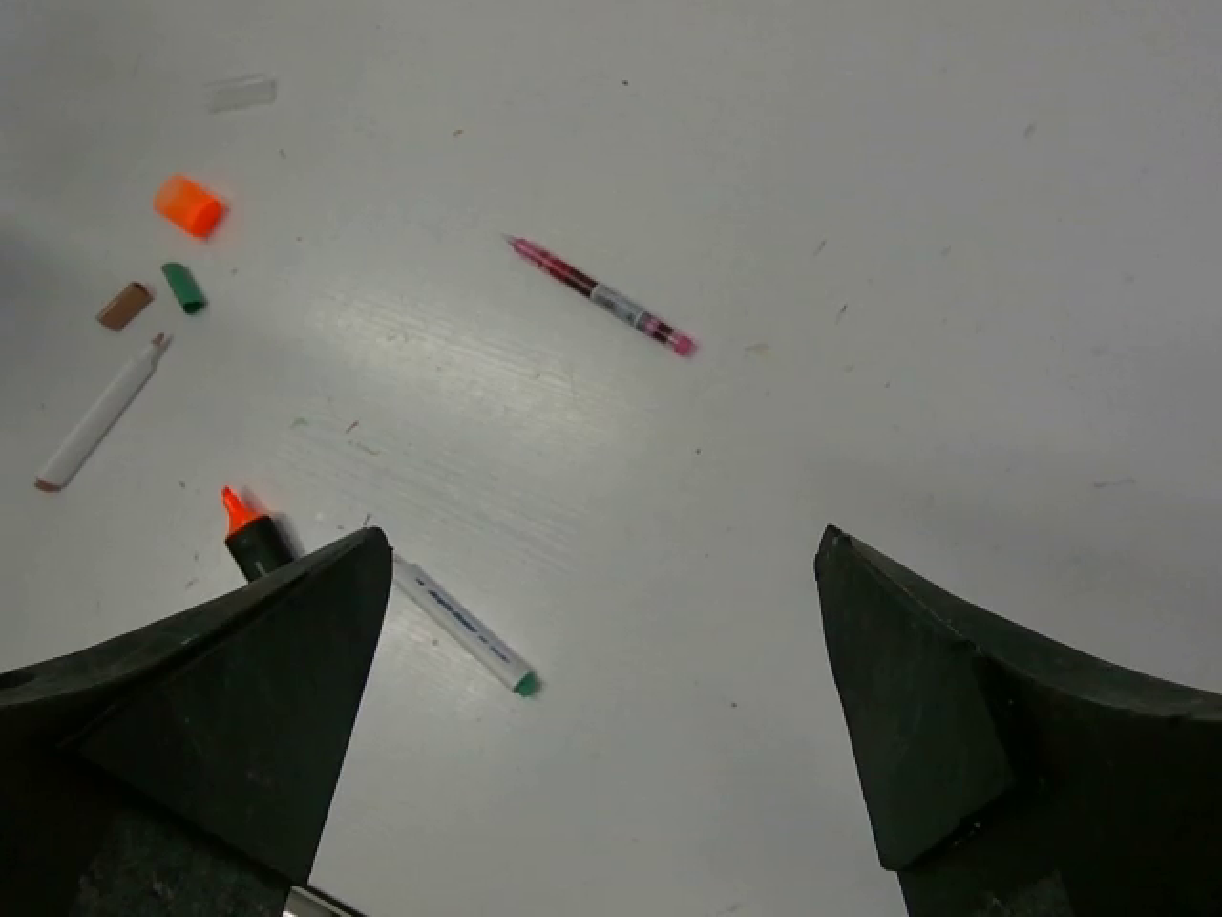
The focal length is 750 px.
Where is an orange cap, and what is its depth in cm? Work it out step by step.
Location: (184, 201)
Opposite edges: (176, 224), (201, 186)
Size in the image = sqrt((201 - 176)**2 + (224 - 186)**2) = 45 px
Physical size ~ 2.7 cm
Depth = focal length * physical size / size in the image = 750 * 2.7 / 45 = 45.0 cm
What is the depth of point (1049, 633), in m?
0.346
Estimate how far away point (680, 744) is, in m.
0.363
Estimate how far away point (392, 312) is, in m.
0.418
